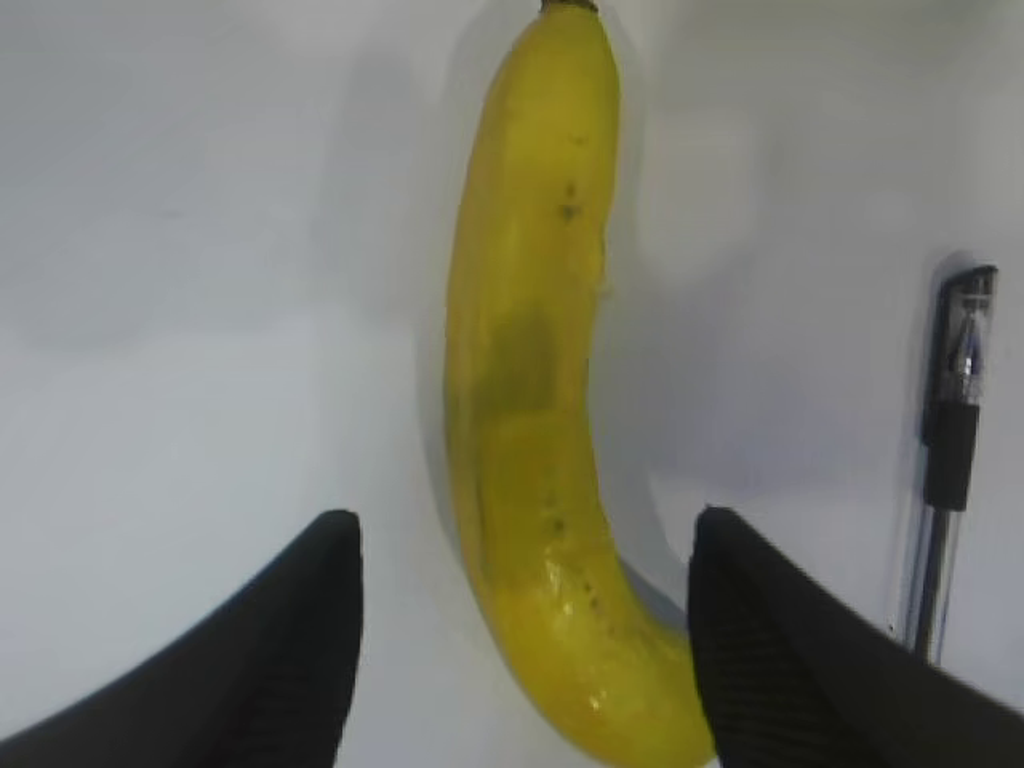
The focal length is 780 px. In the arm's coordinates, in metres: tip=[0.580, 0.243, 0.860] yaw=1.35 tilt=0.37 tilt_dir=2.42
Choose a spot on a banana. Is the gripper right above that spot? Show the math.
Banana: at (605, 672)
Going straight down, the gripper lands at: (482, 496)
Gap right in the image ≈ 0.027 m
Gap up in the image ≈ -0.039 m
Image right, in the arm's axes = (cos(yaw), sin(yaw)) = (cos(1.35), sin(1.35)) = (0.219, 0.976)
Image up, in the arm's axes = (-sin(yaw), cos(yaw)) = (-0.976, 0.219)
Move = gap right × image right + gap up × image up = 0.027 × (0.219, 0.976) + (-0.039) × (-0.976, 0.219) = (0.044, 0.018) m
Target = tip + move = (0.580, 0.243) + (0.044, 0.018) = (0.624, 0.261) m
Length of the move = √(0.044² + 0.018²) = 0.048 m
Lined up (within 0.02 m)? 0.048 ≥ 0.02, so no
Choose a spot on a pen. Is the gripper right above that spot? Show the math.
Pen: at (957, 344)
Going straight down, the gripper lands at: (482, 496)
Gap right in the image ≈ 0.136 m
Gap up in the image ≈ 0.033 m
Image right, in the arm's axes = (cos(yaw), sin(yaw)) = (cos(1.35), sin(1.35)) = (0.219, 0.976)
Image up, in the arm's axes = (-sin(yaw), cos(yaw)) = (-0.976, 0.219)
Move = gap right × image right + gap up × image up = 0.136 × (0.219, 0.976) + 0.033 × (-0.976, 0.219) = (-0.002, 0.140) m
Target = tip + move = (0.580, 0.243) + (-0.002, 0.140) = (0.578, 0.383) m
Length of the move = √((-0.002)² + 0.140²) = 0.140 m
Lined up (within 0.02 m)? 0.140 ≥ 0.02, so no
